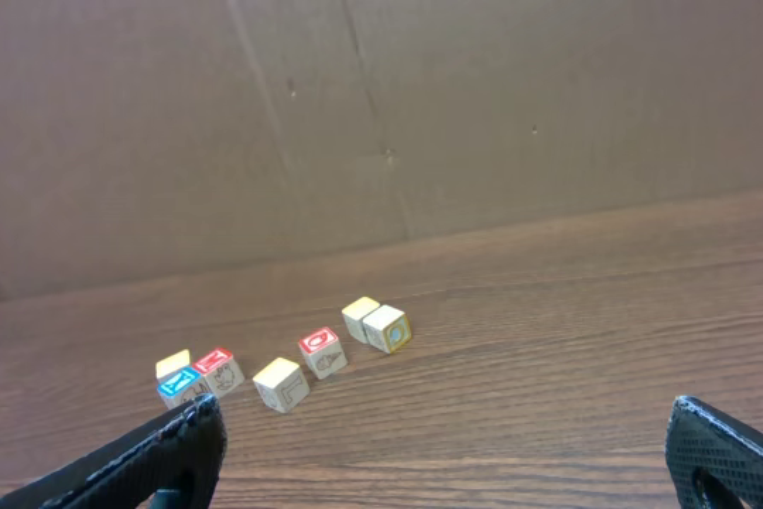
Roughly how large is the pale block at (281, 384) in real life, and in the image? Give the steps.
Physical span ~ 4.1 cm
Opposite edges: (263, 400), (301, 369)
Span in pixels = sqrt((301 - 263)**2 + (400 - 369)**2) = 49 px
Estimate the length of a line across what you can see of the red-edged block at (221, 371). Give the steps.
Physical span ~ 4.0 cm
Opposite edges: (208, 354), (234, 388)
Span in pixels = sqrt((234 - 208)**2 + (388 - 354)**2) = 43 px
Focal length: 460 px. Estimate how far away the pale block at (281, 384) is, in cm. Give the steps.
Distance = focal length * physical span / span in pixels = 460 * 4.1 / 49 = 38.5 cm
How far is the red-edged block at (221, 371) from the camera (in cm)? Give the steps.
Distance = focal length * physical span / span in pixels = 460 * 4.0 / 43 = 42.8 cm
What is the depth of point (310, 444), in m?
0.349
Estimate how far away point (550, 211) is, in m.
0.616
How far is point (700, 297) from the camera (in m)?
0.404
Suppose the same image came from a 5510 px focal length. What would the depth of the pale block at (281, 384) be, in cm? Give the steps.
Distance = focal length * physical span / span in pixels = 5510 * 4.1 / 49 = 461.0 cm
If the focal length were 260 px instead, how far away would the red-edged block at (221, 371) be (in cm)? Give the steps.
Distance = focal length * physical span / span in pixels = 260 * 4.0 / 43 = 24.2 cm
